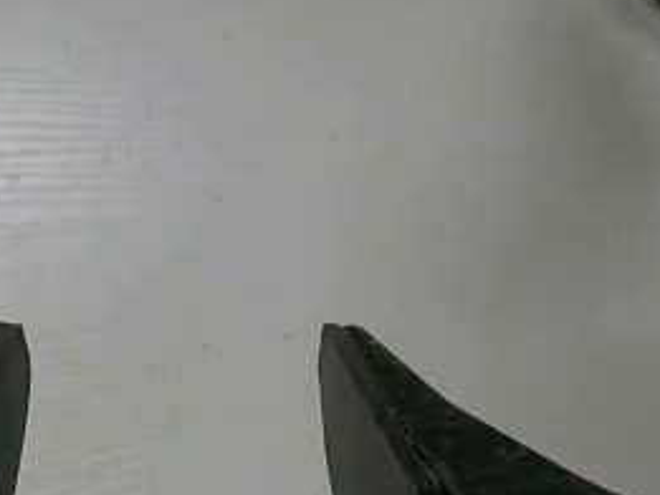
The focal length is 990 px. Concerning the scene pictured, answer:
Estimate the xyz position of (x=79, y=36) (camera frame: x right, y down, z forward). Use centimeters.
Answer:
(-8.2, -6.9, 31.5)

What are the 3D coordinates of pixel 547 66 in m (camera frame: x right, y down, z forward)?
(0.105, -0.089, 0.500)

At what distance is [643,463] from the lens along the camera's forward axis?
479 millimetres

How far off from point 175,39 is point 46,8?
5.0 cm

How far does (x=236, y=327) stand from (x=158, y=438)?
0.162 feet

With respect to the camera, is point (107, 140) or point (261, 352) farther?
point (261, 352)

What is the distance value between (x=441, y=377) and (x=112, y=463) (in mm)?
152

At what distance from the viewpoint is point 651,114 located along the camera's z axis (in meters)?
0.557

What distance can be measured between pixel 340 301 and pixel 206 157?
75mm

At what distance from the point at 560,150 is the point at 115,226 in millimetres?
257

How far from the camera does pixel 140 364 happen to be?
0.305 metres

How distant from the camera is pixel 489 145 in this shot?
45.3 cm

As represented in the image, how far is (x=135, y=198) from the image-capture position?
0.316m

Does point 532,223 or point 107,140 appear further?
point 532,223

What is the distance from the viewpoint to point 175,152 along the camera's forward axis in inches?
13.07

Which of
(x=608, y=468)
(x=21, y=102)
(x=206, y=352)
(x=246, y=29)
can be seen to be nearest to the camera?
(x=21, y=102)

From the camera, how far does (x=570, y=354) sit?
458mm

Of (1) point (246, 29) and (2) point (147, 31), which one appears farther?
(1) point (246, 29)

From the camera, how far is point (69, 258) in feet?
0.970

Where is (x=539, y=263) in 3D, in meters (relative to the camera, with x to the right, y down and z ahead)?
(0.093, 0.007, 0.459)

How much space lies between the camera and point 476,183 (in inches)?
17.33

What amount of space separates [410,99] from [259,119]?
8.7cm

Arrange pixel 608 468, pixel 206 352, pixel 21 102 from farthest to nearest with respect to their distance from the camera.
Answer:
1. pixel 608 468
2. pixel 206 352
3. pixel 21 102
